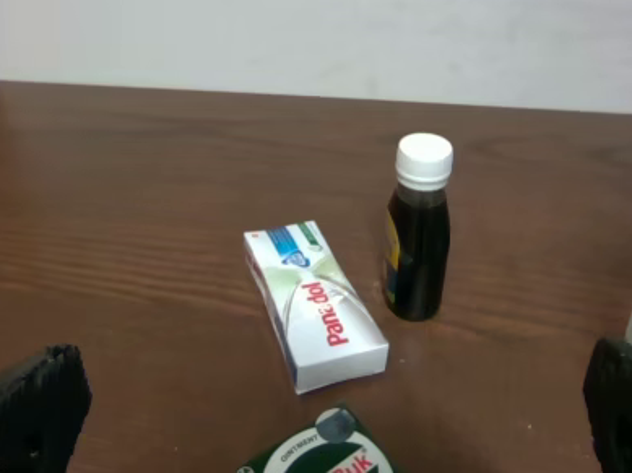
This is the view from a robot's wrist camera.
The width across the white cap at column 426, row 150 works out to 2.8 centimeters.
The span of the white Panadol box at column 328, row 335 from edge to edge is 4.9 centimeters.
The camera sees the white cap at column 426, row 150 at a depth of 27.6 centimeters.
